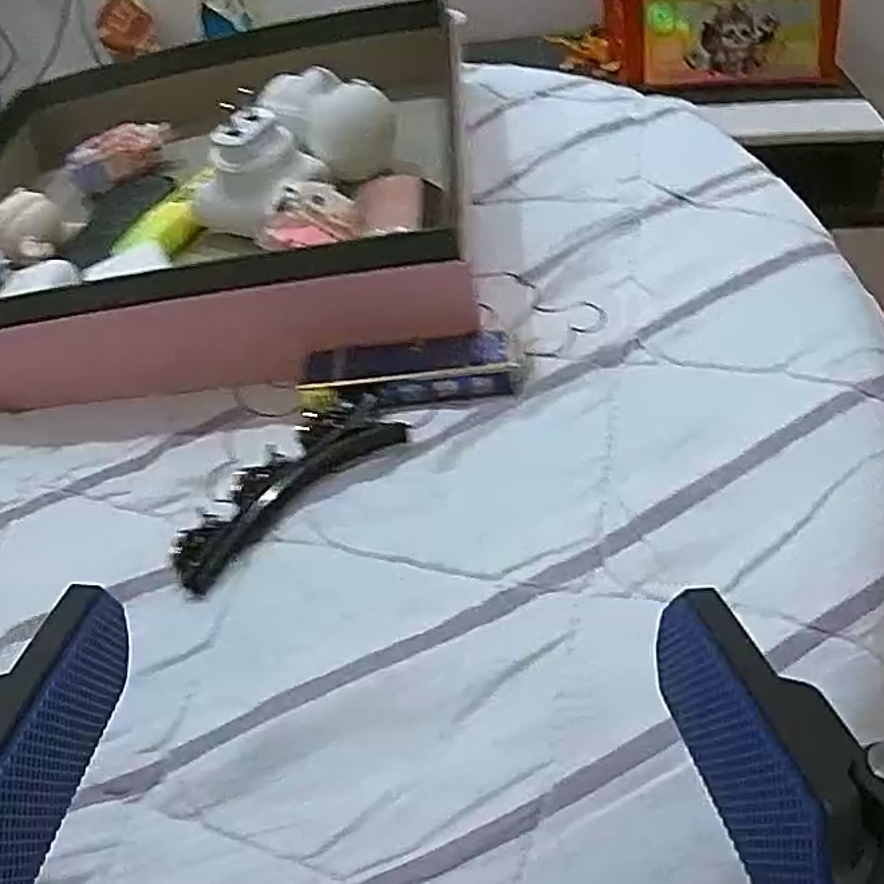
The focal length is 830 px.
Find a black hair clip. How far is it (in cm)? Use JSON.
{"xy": [339, 437], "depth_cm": 28.5}
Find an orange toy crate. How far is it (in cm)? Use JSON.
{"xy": [697, 32], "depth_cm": 97.3}
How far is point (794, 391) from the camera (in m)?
0.265
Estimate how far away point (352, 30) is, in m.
0.447
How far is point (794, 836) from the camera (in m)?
0.068
